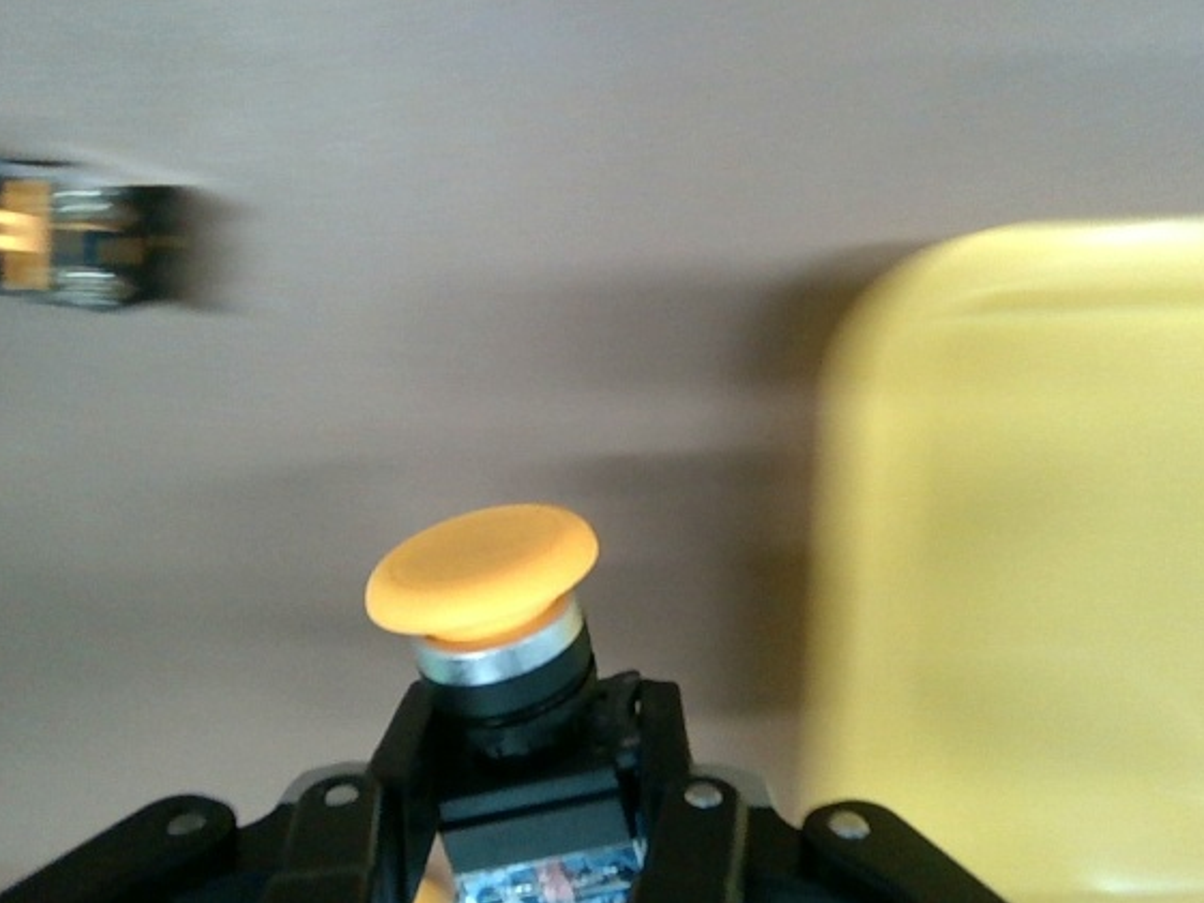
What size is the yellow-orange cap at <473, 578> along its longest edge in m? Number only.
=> 0.039
